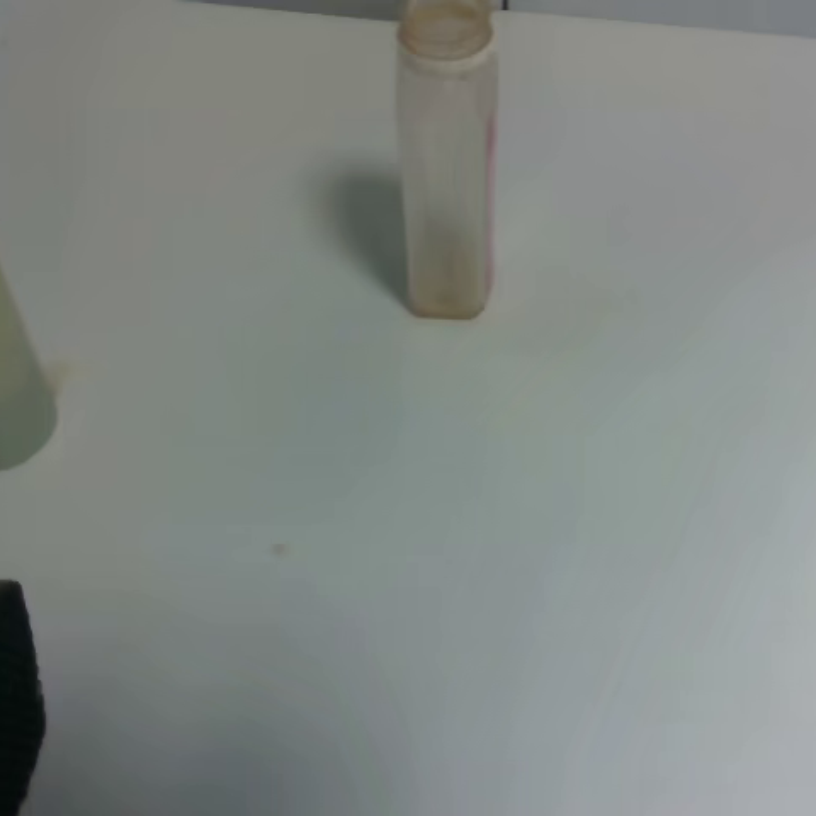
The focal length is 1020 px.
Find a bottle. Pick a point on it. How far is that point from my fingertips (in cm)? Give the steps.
Where the fingertips would meet: at (480, 677), depth: about 12.0 cm
Bottle: at (446, 34), depth: about 39.1 cm
Forward = object depth - fingertip depth = 39.1 - 12.0 = 27.1 cm
Right of the fingertips: about -0.2 cm
Down from the fingertips: about -17.5 cm
Total distance = sqrt(forward^2 + right^2 + down^2) = sqrt(27.1^2 + (-0.2)^2 + (-17.5)^2) = 32.3 cm
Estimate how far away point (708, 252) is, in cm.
52.7
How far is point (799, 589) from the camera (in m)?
0.400
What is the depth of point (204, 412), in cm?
45.8
